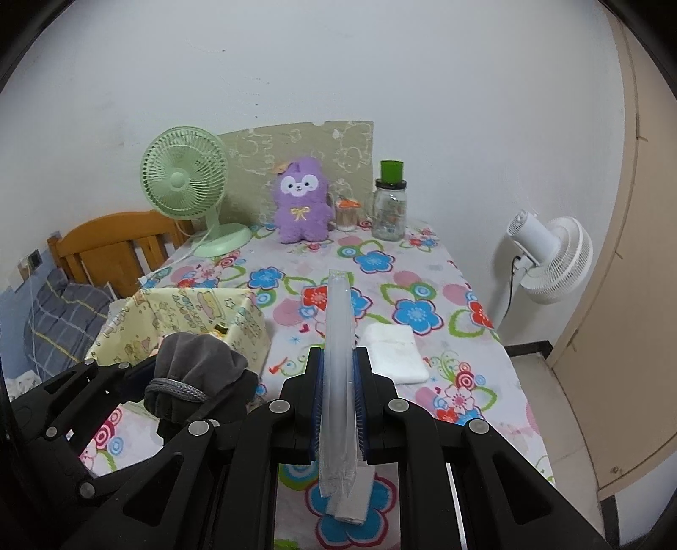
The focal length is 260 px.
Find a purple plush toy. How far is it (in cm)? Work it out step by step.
Pixel: (304, 213)
Opposite edges: (274, 201), (326, 198)
Span in pixels = √((326 - 274)² + (201 - 198)²) = 52 px
Physical span ≈ 12.7 cm
Depth = focal length · physical span / span in pixels = 260 · 12.7 / 52 = 63.5 cm
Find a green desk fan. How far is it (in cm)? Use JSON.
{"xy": [184, 165], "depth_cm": 42.1}
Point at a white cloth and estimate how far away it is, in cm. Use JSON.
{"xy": [396, 358], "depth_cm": 30.0}
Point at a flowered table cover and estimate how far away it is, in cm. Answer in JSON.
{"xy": [407, 281], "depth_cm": 47.2}
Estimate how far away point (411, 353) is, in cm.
31.0
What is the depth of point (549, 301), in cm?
56.2
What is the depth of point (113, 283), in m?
0.816
